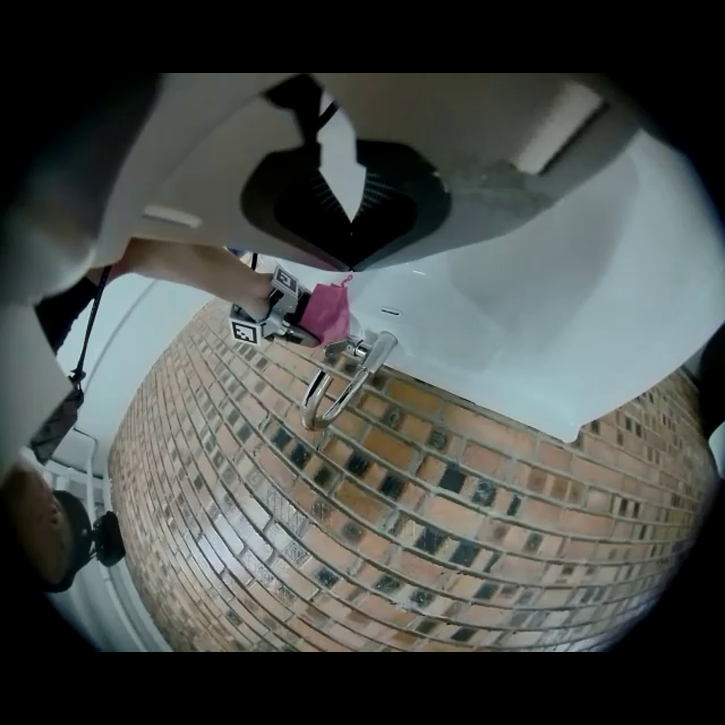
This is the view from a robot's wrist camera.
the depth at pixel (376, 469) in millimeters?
308 mm.
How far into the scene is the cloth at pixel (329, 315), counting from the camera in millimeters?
371 mm.
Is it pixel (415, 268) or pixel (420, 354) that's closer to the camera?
Pixel (415, 268).
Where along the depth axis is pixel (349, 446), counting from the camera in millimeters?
345 mm.
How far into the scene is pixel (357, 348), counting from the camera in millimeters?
393 mm.
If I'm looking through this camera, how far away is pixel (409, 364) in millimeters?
406 mm.
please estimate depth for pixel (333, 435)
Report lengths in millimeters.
366 mm.
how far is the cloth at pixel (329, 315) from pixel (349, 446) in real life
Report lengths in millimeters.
291 mm.
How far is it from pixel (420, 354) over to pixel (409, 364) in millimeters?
45 mm.
